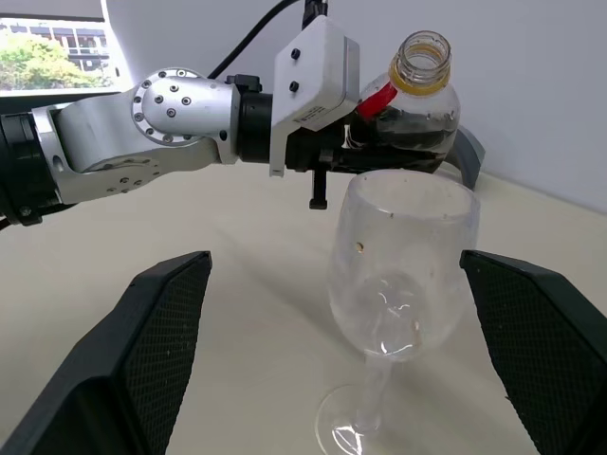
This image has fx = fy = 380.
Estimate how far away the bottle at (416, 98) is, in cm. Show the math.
Actual size: about 5.8 cm
Edges: (373, 82), (459, 114)
Apparent size = sqrt((459 - 373)^2 + (114 - 82)^2) = 92 px
Distance from the camera = focal length * actual size / apparent size = 380 * 5.8 / 92 = 24.0 cm
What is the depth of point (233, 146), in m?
0.250
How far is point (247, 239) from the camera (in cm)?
45.1
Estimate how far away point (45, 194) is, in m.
0.234
